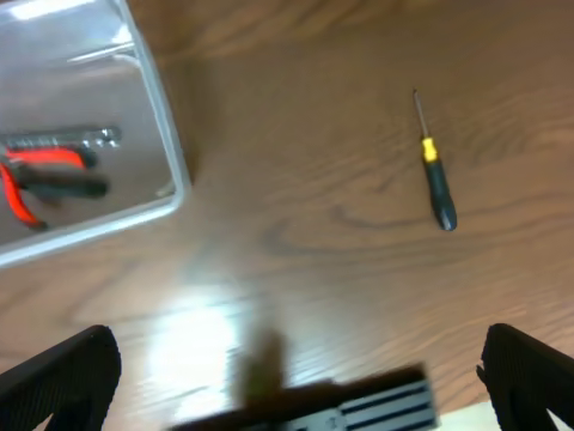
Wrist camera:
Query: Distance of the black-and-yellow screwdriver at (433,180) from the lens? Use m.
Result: 0.403m
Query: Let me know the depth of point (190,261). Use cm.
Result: 41.4cm
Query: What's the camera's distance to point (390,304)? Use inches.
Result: 16.8in
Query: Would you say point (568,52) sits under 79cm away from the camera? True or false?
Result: true
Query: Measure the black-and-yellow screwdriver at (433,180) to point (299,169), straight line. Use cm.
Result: 14.1cm
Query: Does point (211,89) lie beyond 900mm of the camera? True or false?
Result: false
